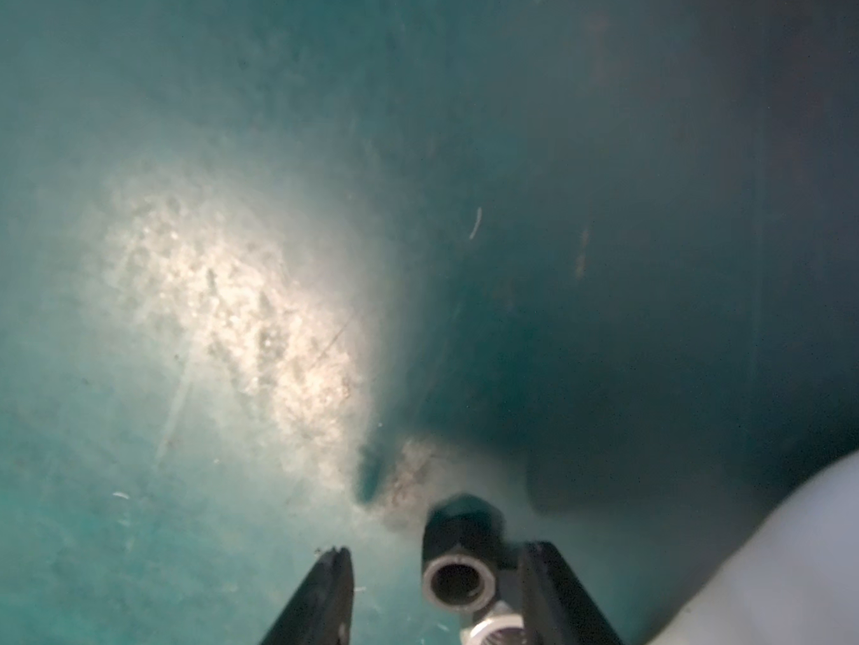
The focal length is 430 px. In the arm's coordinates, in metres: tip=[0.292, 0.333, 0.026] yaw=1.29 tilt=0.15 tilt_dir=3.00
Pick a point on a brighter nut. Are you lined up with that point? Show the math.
Brighter nut: at (499, 642)
Spot straight below the gripper: (425, 576)
Error right in the image ≈ 0.019 m
Error up in the image ≈ -0.020 m
Image right, in the arm's axes = (cos(yaw), sin(yaw)) = (cos(1.29), sin(1.29)) = (0.277, 0.961)
Image up, in the arm's axes = (-sin(yaw), cos(yaw)) = (-0.961, 0.277)
Move = error right * image right + error up * image up = 0.019 * (0.277, 0.961) + (-0.020) * (-0.961, 0.277) = (0.024, 0.013) m
New position = tip + move = (0.292, 0.333) + (0.024, 0.013) = (0.316, 0.346) m
Distance to move = sqrt(0.024^2 + 0.013^2) = 0.027 m
Lined up (within 0.02 m)? 0.027 >= 0.02, so no
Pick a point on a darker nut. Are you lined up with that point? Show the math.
Darker nut: at (459, 577)
Spot straight below the gripper: (425, 576)
Error right in the image ≈ 0.008 m
Error up in the image ≈ -0.003 m
Image right, in the arm's axes = (cos(yaw), sin(yaw)) = (cos(1.29), sin(1.29)) = (0.277, 0.961)
Image up, in the arm's axes = (-sin(yaw), cos(yaw)) = (-0.961, 0.277)
Move = error right * image right + error up * image up = 0.008 * (0.277, 0.961) + (-0.003) * (-0.961, 0.277) = (0.005, 0.007) m
New position = tip + move = (0.292, 0.333) + (0.005, 0.007) = (0.297, 0.340) m
Distance to move = sqrt(0.005^2 + 0.007^2) = 0.009 m
Lined up (within 0.02 m)? 0.009 < 0.02, so yes
